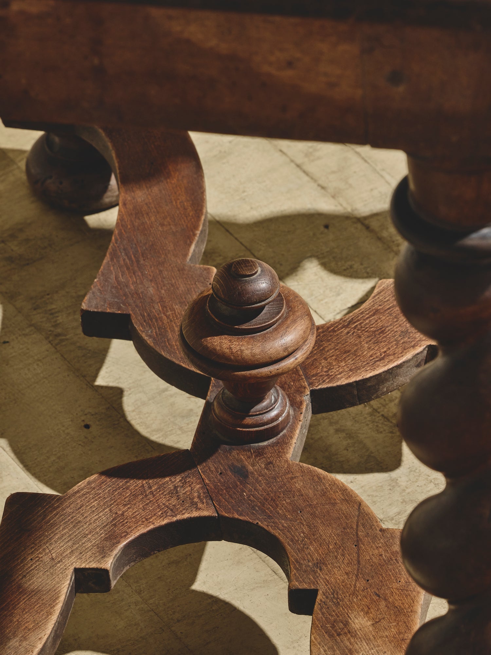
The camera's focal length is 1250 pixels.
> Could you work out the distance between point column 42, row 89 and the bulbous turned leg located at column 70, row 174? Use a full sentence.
The bulbous turned leg located at column 70, row 174 lies at a distance from point column 42, row 89 of about 570 mm.
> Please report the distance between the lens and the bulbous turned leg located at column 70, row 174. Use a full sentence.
The camera's distance to the bulbous turned leg located at column 70, row 174 comes out to 1165 mm.
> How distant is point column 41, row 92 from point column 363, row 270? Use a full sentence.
A string stretched from point column 363, row 270 to point column 41, row 92 would measure 561 mm.
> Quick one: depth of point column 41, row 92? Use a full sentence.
From the lens, point column 41, row 92 is about 599 mm away.
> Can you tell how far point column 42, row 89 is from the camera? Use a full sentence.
Along the camera's viewing axis, point column 42, row 89 is 599 mm out.
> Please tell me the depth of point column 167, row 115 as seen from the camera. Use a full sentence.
From the viewpoint of this photo, point column 167, row 115 is 600 mm away.
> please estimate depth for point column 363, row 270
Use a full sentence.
Seen from the camera, point column 363, row 270 lies at a depth of 1119 mm.
